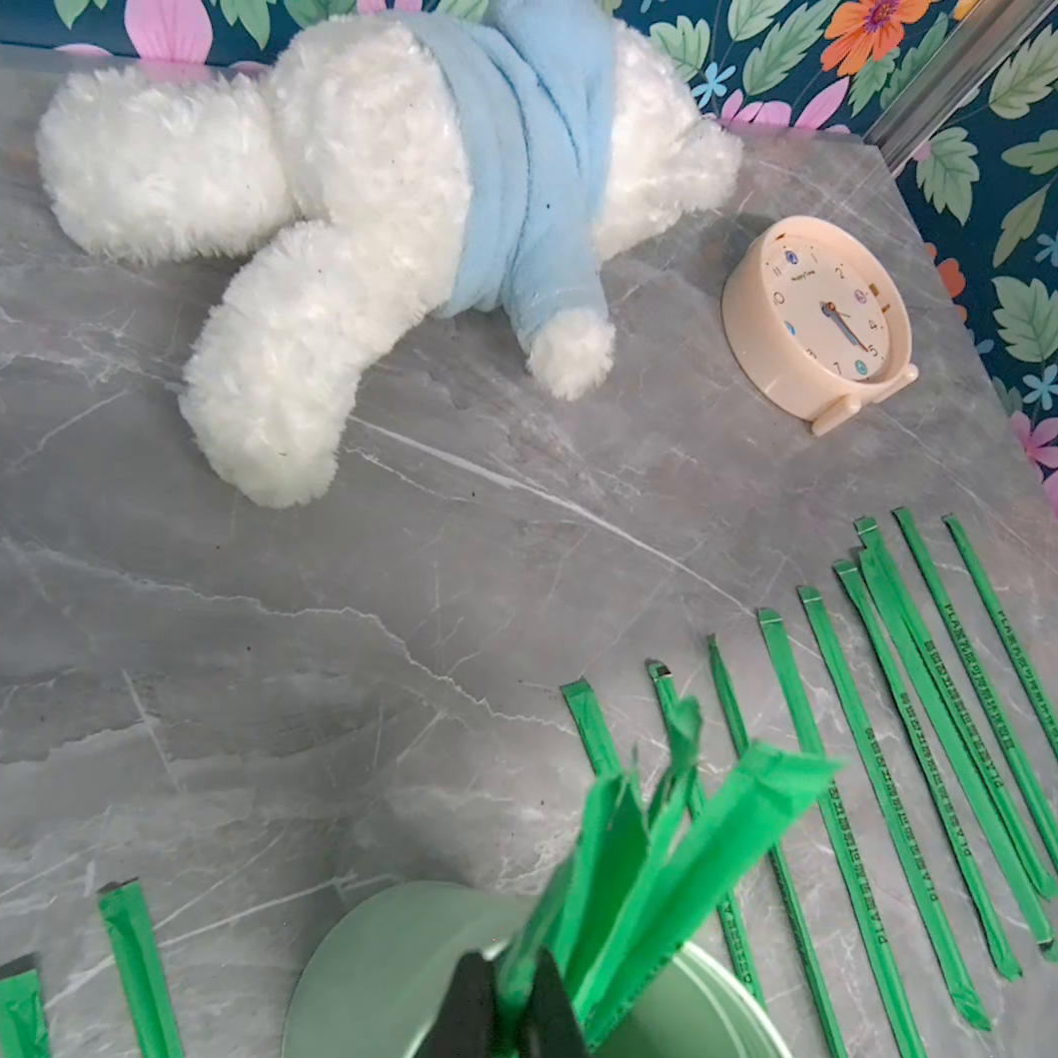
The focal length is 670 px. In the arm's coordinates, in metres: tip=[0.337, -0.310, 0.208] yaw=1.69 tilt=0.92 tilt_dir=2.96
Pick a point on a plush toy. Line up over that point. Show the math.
Plush toy: at (438, 160)
Going straight down, the gripper lands at: (345, 931)
Error right in the picture ~ -0.001 m
Error up in the picture ~ 0.259 m
Picture right, in the arm's axes = (cos(yaw), sin(yaw)) = (cos(1.69), sin(1.69)) = (-0.119, 0.993)
Picture up, in the arm's axes = (-sin(yaw), cos(yaw)) = (-0.993, -0.119)
Move = error right * picture right + error up * picture up = -0.001 * (-0.119, 0.993) + 0.259 * (-0.993, -0.119) = (-0.257, -0.032) m
New position = tip + move = (0.337, -0.310) + (-0.257, -0.032) = (0.080, -0.342) m
Length of the move = sqrt((-0.257)**2 + (-0.032)**2) = 0.259 m
Lined up already (within 0.02 m)? 0.259 >= 0.02, so no
